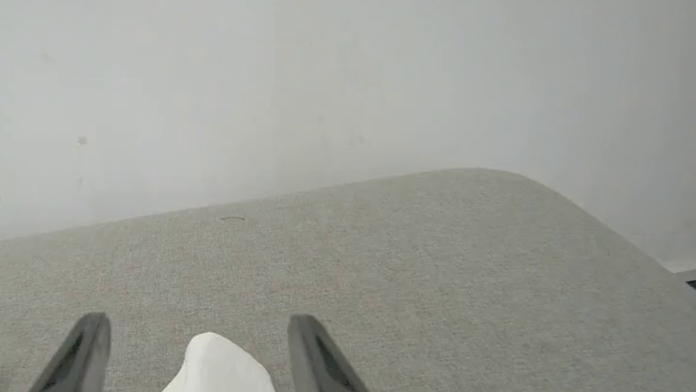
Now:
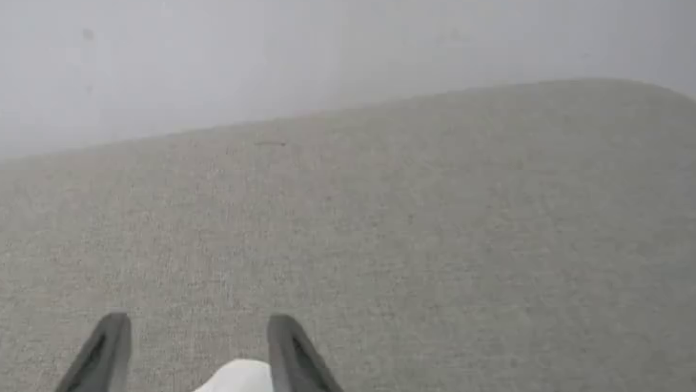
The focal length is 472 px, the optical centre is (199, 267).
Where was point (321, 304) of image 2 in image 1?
[281, 318]
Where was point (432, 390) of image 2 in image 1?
[359, 363]
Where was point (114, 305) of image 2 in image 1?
[128, 326]
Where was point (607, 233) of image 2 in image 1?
[468, 265]
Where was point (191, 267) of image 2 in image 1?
[185, 301]
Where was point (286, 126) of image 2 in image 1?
[243, 206]
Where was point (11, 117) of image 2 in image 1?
[10, 205]
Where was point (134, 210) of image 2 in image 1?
[135, 266]
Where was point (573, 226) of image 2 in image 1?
[445, 262]
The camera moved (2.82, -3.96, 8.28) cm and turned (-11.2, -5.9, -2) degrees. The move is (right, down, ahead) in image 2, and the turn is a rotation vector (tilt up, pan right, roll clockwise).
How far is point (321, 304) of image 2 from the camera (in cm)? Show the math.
Match in image 1: (281, 318)
Lens distortion: small
With the camera's turn undone = (281, 318) rotated by (11.2, 5.9, 2) degrees = (332, 229)
Disparity in y = 229 - 304 = -75 px
Pixels from centre = 229 - 267 = -38 px
Depth = (focal length * move down - pixels from centre * move ahead) / disparity = (472 * (-3.96) - (-38) * 8.28) / (-75) = (-1869.12 - (-314.64)) / (-75) = -1554.48 / (-75) = 20.7 cm
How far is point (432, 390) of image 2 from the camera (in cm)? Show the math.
Match in image 1: (359, 363)
Lens distortion: small
With the camera's turn undone = (359, 363) rotated by (11.2, 5.9, 2) degrees = (409, 278)
Disparity in y = 278 - 390 = -112 px
Pixels from centre = 278 - 267 = 11 px
Depth = (focal length * move down - pixels from centre * move ahead) / disparity = (472 * (-3.96) - 11 * 8.28) / (-112) = (-1869.12 - 91.08) / (-112) = -1960.2 / (-112) = 17.5 cm
